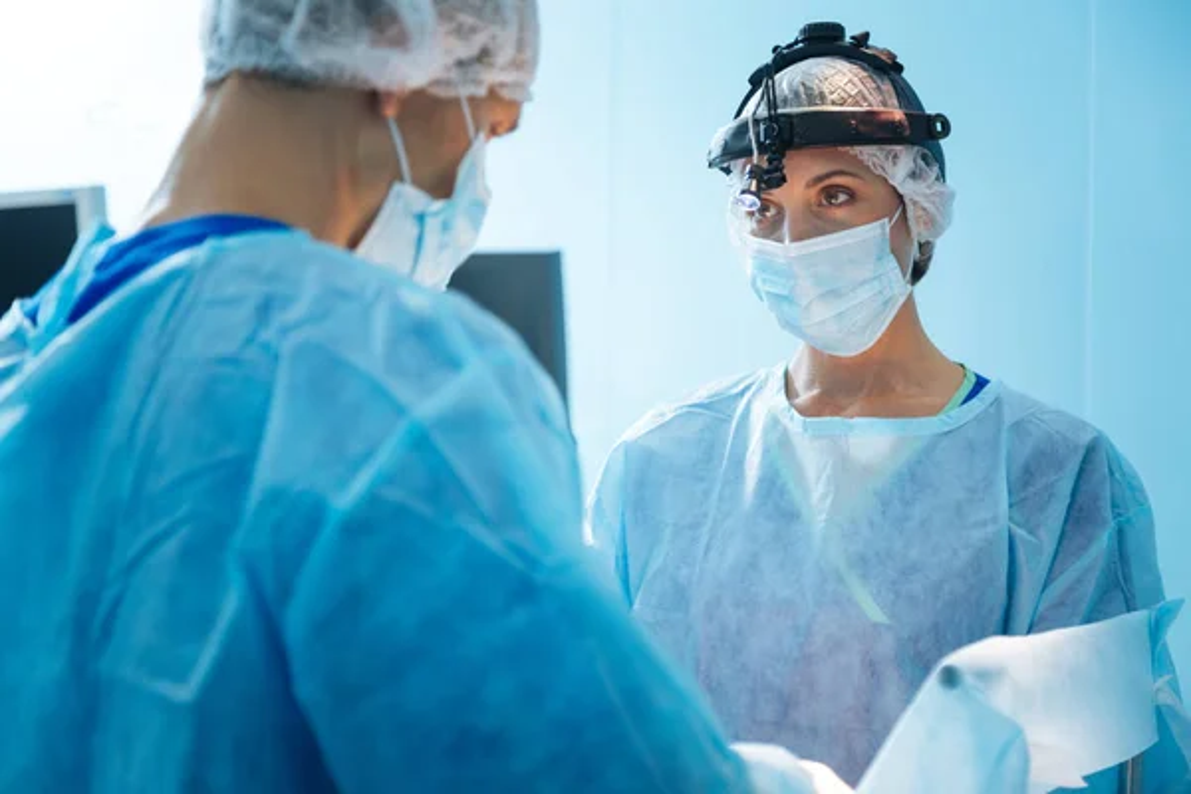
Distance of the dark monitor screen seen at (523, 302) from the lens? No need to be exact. ~200cm.
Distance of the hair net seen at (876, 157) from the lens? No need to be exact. ~178cm.
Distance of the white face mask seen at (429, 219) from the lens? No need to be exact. ~131cm.
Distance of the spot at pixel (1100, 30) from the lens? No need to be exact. ~229cm.
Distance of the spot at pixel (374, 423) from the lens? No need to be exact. ~113cm.
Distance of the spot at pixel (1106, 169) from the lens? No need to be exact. ~229cm.
